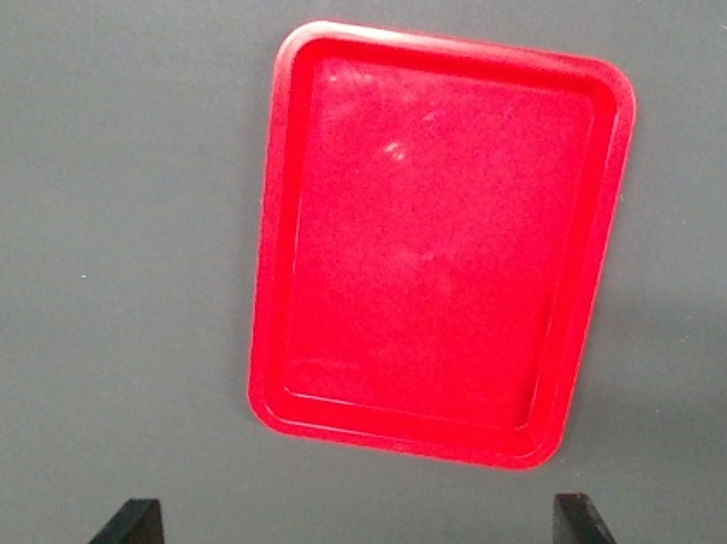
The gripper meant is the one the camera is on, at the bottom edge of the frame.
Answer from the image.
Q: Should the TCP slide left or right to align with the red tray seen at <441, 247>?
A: Right
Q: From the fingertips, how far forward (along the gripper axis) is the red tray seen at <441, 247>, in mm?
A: 386 millimetres
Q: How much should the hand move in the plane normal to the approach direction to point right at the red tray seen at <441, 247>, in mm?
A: Right 41 millimetres, up 62 millimetres
